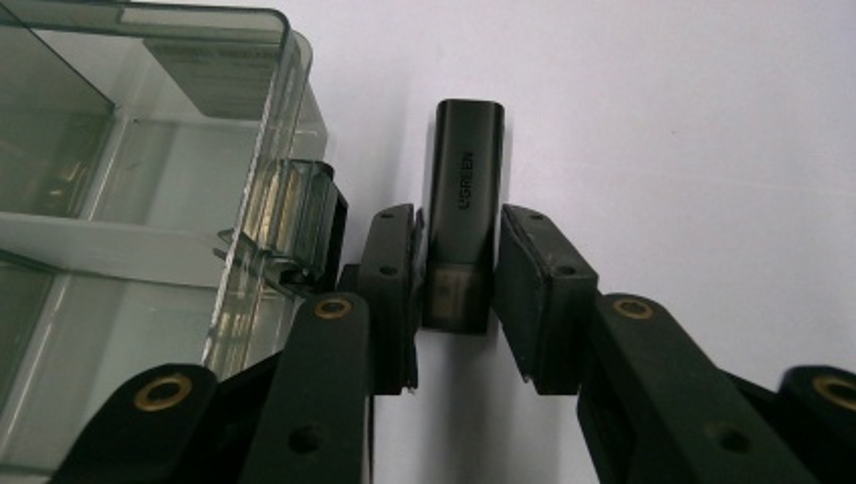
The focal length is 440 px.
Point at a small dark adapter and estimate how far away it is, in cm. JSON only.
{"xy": [463, 212], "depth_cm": 10.1}
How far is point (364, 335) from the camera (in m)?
0.063
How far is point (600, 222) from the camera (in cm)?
11.6
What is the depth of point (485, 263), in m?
0.100
